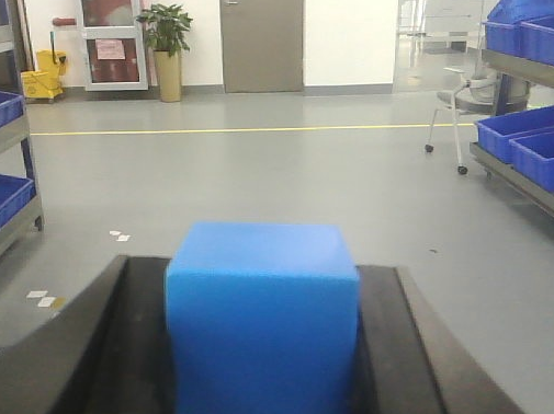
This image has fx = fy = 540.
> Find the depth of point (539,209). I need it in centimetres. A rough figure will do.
276 centimetres.
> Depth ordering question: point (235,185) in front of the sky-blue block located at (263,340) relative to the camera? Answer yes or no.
No
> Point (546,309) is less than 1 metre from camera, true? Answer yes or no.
No
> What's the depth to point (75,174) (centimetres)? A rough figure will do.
Roughly 338 centimetres.
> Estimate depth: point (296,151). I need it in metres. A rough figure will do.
About 3.74 metres from the camera.
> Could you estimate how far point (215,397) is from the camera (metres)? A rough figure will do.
Roughly 0.10 metres.
